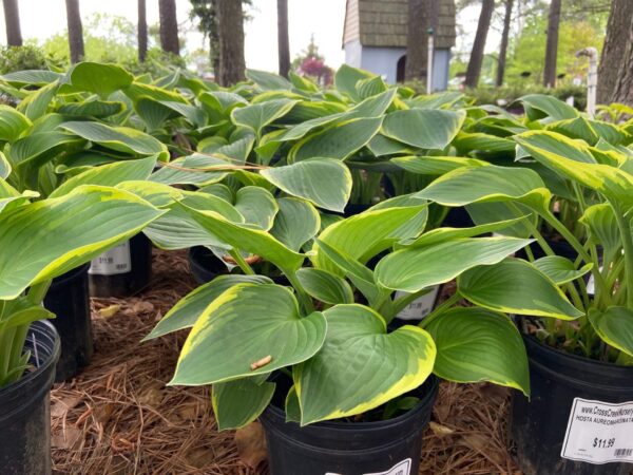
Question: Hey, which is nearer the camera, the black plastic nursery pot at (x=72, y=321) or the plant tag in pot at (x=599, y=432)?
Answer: the plant tag in pot

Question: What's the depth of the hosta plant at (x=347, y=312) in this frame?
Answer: 27.5 inches

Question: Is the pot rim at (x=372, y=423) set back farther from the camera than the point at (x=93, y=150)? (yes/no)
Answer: no

